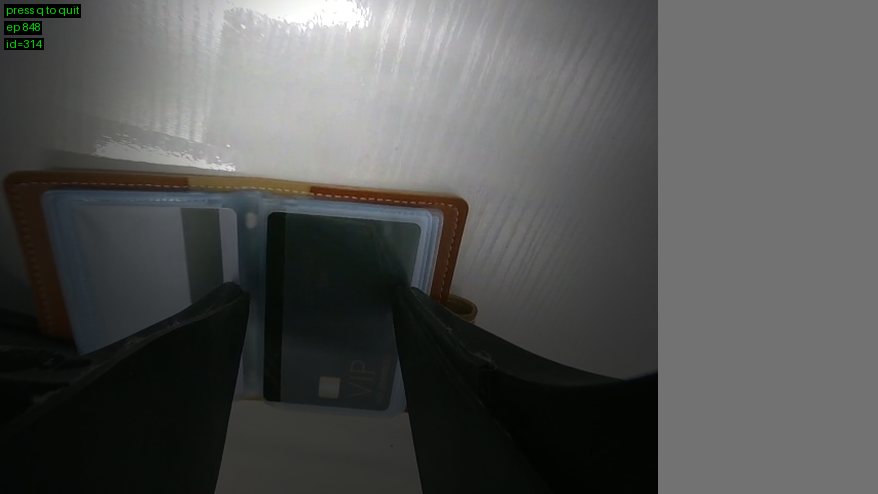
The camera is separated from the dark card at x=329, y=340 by 16.4 cm.
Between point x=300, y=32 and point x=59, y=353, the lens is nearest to point x=300, y=32.
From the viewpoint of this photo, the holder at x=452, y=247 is 15.6 cm away.
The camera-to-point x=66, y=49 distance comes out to 12.7 cm.
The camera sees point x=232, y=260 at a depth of 14.9 cm.
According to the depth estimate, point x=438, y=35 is 13.2 cm from the camera.
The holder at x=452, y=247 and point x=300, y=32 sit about 9.4 cm from each other.
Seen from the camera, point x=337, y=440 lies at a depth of 20.9 cm.
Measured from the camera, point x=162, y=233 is 14.3 cm away.
